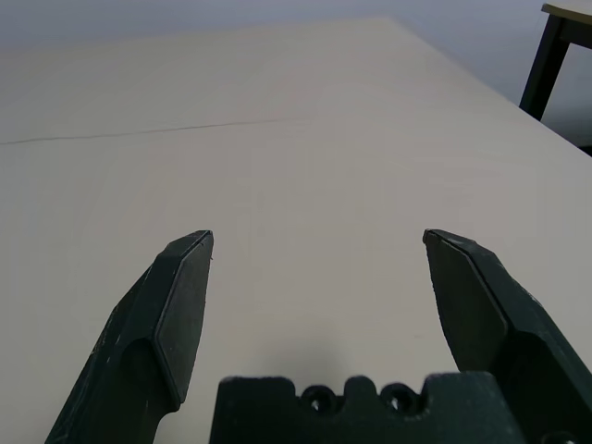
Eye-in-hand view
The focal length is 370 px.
Compute the depth of the point at [240, 191] in camera coordinates.
=> approximately 13.5 in
Please determine how far apart the point at [60, 271] and the point at [353, 351] are.
=> approximately 8.7 in
How far does the point at [430, 312] lie from the point of view of this shot?
=> approximately 8.7 in
Which is farther out, the point at [470, 269] or the point at [60, 271]?
=> the point at [60, 271]
Quick one: depth of the point at [353, 351]?
=> approximately 8.0 in
Let me check the distance from the point at [311, 276] to the point at [430, 312].
=> approximately 3.1 in
How far away from the viewer does the point at [311, 276] sit?
=> approximately 9.9 in
How much distance lies between the point at [240, 191] and the point at [470, 269], point to point?
=> approximately 10.6 in
